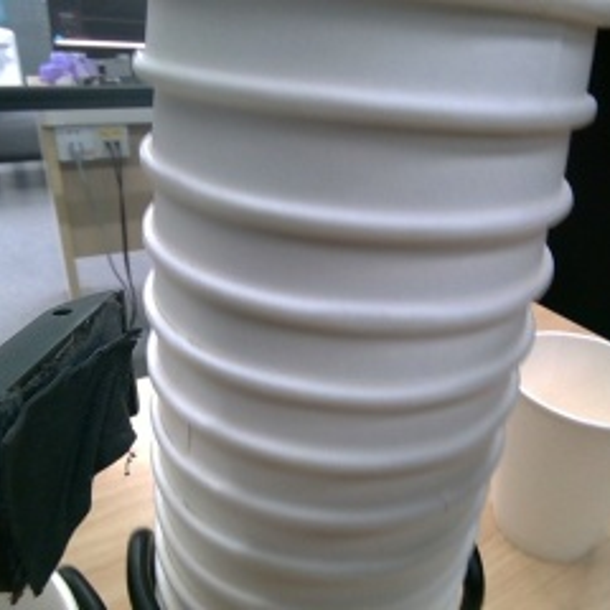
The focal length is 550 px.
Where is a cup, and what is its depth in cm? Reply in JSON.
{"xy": [578, 438], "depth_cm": 26.3}
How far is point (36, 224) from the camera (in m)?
2.654
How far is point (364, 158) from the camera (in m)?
0.078
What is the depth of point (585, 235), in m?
1.353
